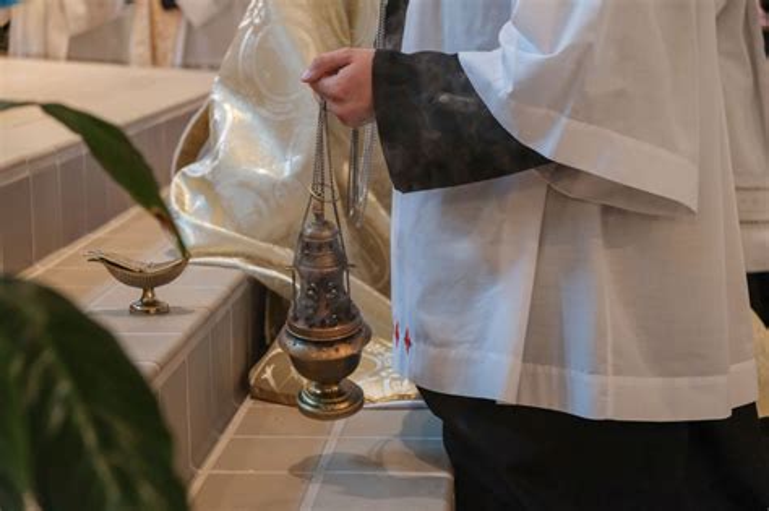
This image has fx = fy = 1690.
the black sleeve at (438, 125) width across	0.19 m
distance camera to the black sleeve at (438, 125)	1.91 m
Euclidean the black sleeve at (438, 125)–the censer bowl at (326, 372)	0.35 m
